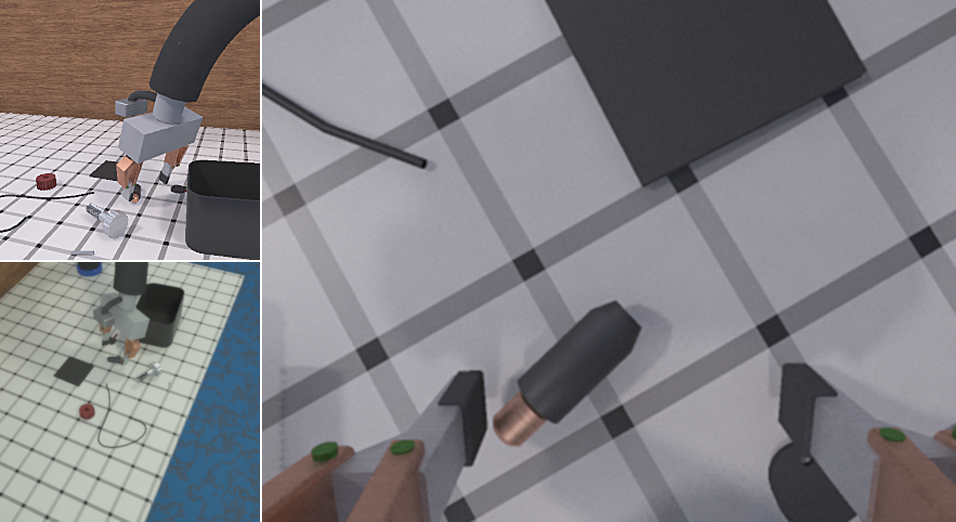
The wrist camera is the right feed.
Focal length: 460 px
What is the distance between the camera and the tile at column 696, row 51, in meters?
Around 0.146 meters.
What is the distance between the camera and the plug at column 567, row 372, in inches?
Around 4.9 inches.
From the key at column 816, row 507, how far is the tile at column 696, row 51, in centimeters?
Around 14.3 centimeters.
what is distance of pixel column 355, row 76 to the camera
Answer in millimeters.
Around 150 millimeters.
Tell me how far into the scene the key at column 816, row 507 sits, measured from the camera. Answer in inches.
Around 5.4 inches.
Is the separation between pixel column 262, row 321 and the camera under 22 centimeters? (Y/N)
Y.
